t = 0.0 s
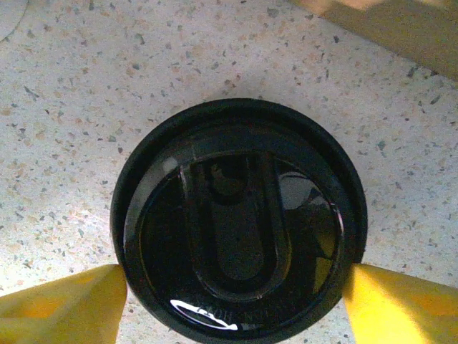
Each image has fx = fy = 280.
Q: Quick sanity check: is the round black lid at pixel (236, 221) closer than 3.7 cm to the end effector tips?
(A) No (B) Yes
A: B
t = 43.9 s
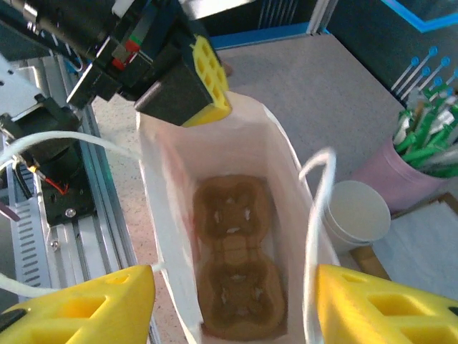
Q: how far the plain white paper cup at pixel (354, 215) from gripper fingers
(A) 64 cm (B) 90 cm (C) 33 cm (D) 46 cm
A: C
